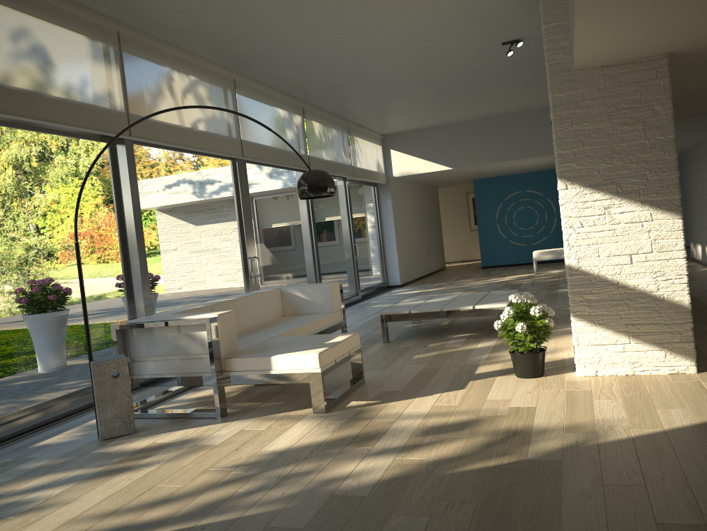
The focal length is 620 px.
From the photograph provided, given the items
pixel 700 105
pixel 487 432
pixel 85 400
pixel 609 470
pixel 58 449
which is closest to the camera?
pixel 609 470

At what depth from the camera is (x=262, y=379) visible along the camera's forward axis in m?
3.92

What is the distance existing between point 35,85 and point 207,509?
3244 mm

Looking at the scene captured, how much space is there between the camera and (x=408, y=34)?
6247mm

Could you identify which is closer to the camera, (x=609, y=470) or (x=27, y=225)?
(x=609, y=470)

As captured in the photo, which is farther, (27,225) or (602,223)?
(27,225)

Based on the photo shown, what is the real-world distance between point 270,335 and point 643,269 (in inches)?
105

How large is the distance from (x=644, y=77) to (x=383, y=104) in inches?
234

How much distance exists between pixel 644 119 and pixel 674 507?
247 centimetres

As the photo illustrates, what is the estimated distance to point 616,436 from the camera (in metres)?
2.88

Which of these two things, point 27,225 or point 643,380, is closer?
point 643,380

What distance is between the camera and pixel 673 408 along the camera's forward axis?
3.19m

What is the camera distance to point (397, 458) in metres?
2.90

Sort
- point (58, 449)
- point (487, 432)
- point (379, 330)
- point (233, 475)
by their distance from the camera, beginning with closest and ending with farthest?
point (233, 475)
point (487, 432)
point (58, 449)
point (379, 330)

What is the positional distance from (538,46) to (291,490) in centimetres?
622

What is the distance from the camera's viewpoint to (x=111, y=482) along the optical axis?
9.83 ft

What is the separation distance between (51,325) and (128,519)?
2326 millimetres

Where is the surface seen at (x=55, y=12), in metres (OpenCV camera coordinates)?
(-2.17, -1.84, 4.48)

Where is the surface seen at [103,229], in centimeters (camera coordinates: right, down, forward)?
(-202, -29, 498)

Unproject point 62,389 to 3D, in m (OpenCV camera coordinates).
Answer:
(-2.09, 0.89, 4.46)

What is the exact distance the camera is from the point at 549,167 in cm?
1403

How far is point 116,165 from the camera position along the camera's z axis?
16.9 ft

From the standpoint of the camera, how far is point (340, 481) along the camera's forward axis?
2.69 m
